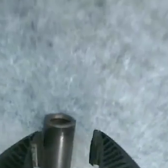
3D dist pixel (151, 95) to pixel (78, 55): 4.8 centimeters
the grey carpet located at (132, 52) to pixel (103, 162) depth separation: 2.5 centimeters
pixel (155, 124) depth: 13.3 centimeters
